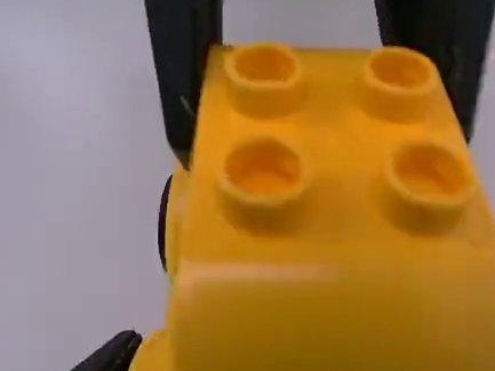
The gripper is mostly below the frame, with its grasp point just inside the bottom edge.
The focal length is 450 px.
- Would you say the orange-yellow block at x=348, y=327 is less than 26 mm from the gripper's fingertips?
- No
